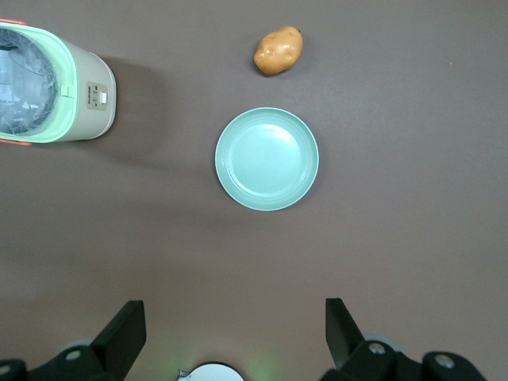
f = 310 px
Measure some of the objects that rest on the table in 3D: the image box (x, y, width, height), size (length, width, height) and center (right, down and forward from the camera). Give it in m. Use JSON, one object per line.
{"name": "turquoise plate", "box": [215, 107, 104, 104], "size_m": [0.193, 0.191, 0.020], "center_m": [0.025, -0.060, 0.595]}

